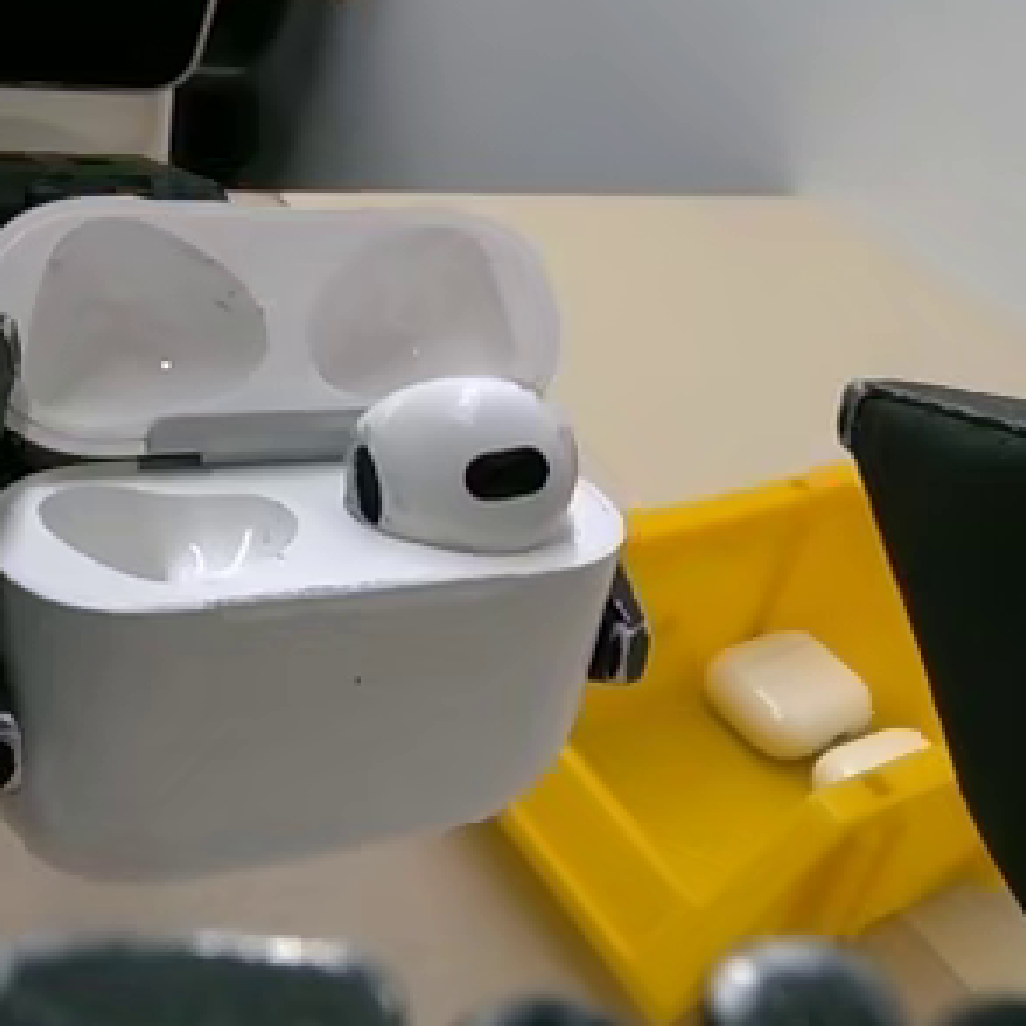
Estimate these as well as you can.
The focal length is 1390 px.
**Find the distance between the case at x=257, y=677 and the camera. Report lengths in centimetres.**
10.4 centimetres

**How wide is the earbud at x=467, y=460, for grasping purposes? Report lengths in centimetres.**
1.9 centimetres

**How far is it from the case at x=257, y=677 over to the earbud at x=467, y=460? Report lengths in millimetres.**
23 millimetres

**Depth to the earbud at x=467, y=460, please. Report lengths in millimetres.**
108 millimetres

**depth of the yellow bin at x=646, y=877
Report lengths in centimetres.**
33.1 centimetres

